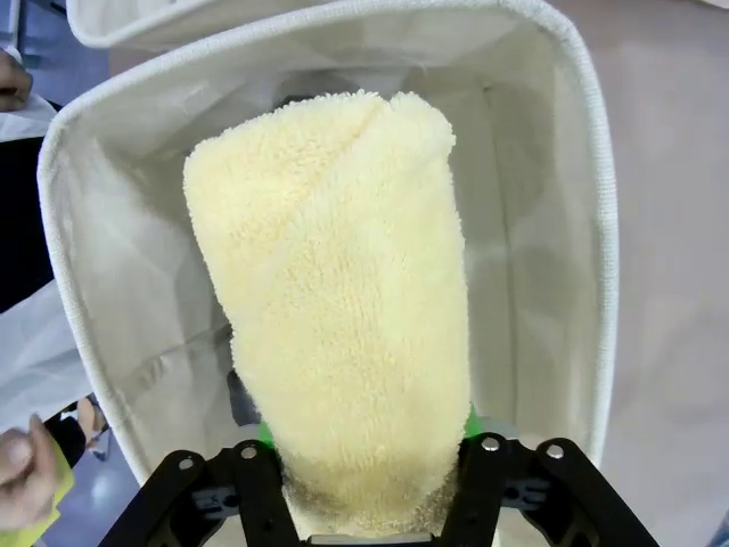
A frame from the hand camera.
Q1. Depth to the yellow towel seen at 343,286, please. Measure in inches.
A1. 3.6

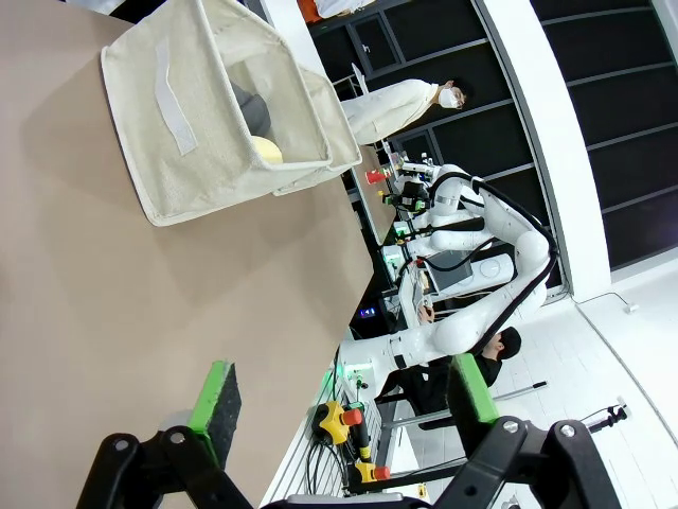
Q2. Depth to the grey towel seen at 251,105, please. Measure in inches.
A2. 19.8

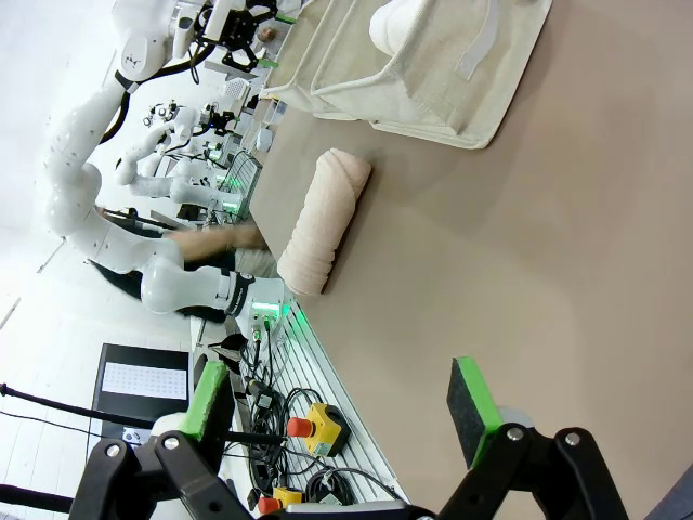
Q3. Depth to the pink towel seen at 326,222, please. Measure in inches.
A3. 20.9

